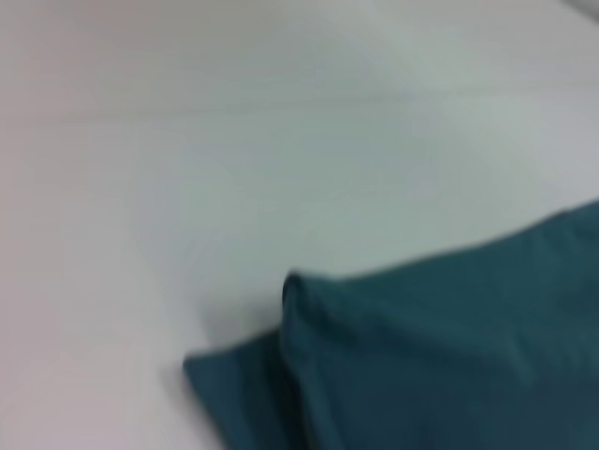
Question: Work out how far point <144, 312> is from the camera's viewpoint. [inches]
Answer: 12.1 inches

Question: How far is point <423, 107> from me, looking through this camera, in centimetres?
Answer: 58.4 centimetres

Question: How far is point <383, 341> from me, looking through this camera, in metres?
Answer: 0.319 metres

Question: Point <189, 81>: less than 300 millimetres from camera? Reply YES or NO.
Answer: NO

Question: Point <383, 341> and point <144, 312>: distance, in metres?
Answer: 0.132 metres

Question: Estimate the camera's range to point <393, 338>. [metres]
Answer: 0.324 metres

